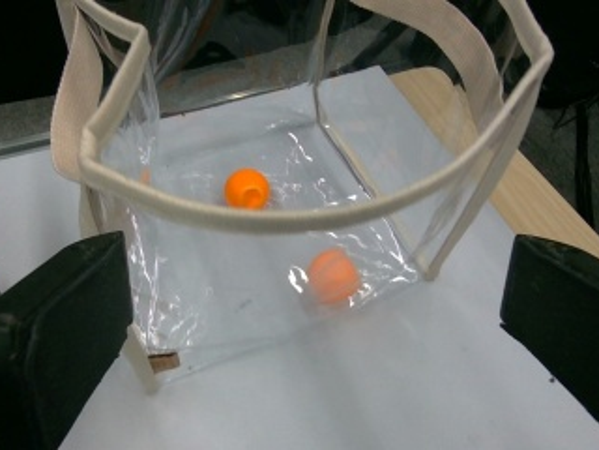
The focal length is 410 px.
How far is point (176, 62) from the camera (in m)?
0.33
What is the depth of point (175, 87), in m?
0.37
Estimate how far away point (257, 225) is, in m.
0.12
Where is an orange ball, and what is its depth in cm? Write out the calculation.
Pixel: (248, 190)
Edge pixels: (225, 189), (268, 189)
Size in the image = 268 - 225 = 43 px
Physical size ≈ 3.7 cm
Distance from the camera = focal length · physical size / size in the image = 410 · 3.7 / 43 = 35.3 cm
